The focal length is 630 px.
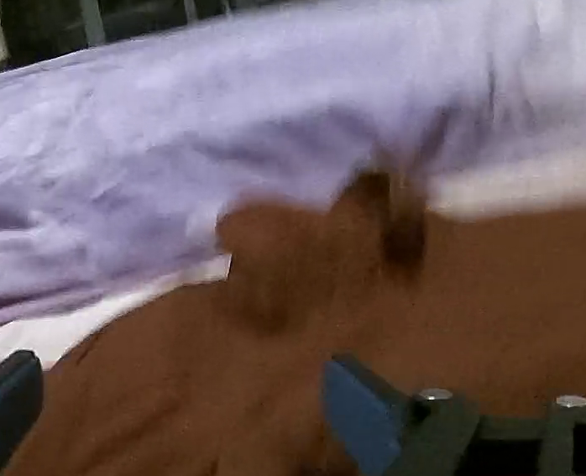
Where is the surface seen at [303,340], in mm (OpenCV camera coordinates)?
(5, 45, 277)

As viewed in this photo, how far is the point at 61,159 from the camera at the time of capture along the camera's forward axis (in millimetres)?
444

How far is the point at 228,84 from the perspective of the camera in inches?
21.36

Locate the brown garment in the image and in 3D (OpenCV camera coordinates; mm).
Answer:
[547, 334], at (109, 41, 250)

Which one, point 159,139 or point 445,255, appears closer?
point 445,255

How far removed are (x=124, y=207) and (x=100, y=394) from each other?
180 mm

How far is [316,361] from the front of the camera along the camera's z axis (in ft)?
0.857

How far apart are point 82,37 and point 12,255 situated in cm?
308.6

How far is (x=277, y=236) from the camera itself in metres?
0.312

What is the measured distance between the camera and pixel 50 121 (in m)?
0.566

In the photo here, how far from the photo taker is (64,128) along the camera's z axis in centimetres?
54.4

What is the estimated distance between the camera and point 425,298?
0.284 metres

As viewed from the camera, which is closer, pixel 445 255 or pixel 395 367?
pixel 395 367

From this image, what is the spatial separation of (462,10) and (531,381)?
1.592 feet

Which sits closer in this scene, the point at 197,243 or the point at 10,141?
the point at 197,243

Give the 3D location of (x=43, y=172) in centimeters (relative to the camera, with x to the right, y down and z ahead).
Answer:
(-17.9, -4.7, 42.7)

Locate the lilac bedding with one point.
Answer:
[2,200]

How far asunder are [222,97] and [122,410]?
321 millimetres

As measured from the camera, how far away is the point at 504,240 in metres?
0.316
